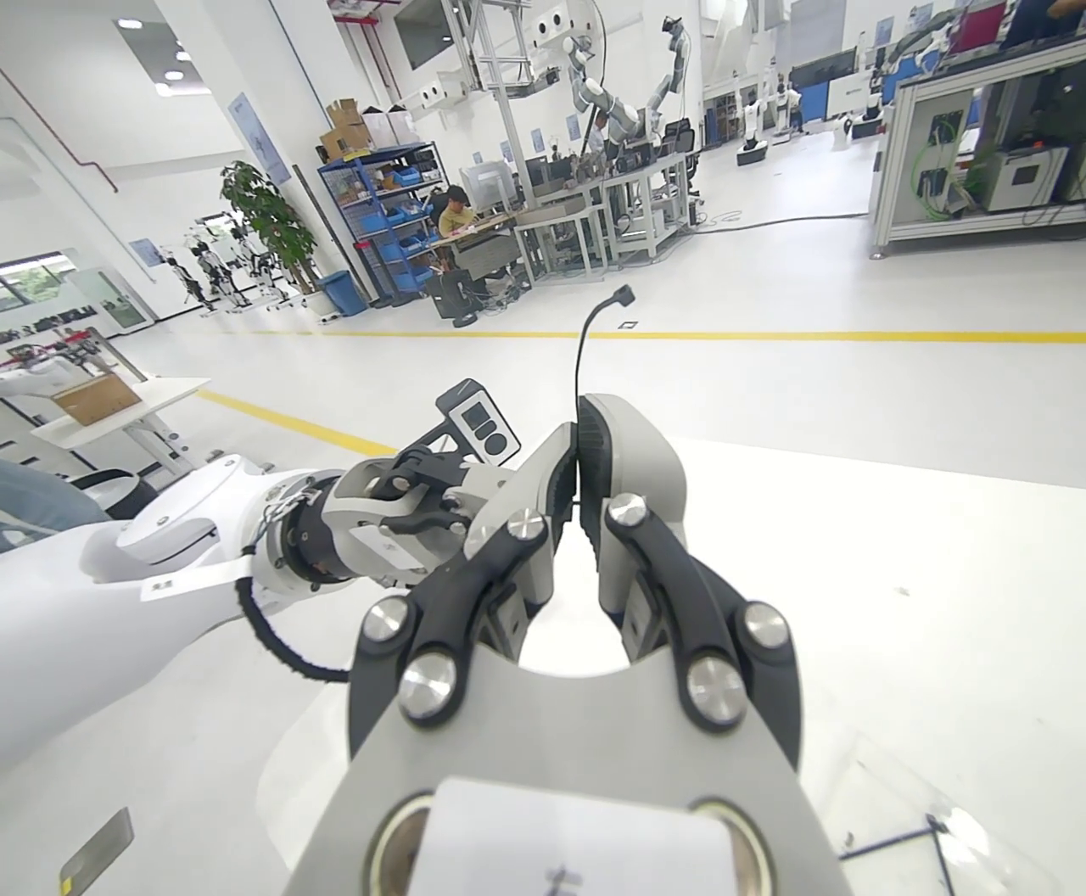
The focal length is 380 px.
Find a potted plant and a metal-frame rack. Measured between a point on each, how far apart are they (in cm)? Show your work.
Potted plant: at (258, 204), depth ≈ 437.4 cm
Metal-frame rack: at (984, 127), depth ≈ 220.8 cm
Gap in the image plane ≈ 611.3 cm
Depth gap = 437.4 - 220.8 = 216.6 cm
Distance = √(gap in the image plane² + depth gap²) = √(611.3² + 216.6²) = 648.5 cm
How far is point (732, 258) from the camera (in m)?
3.34
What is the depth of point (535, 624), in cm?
42.4
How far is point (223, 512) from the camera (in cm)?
22.6
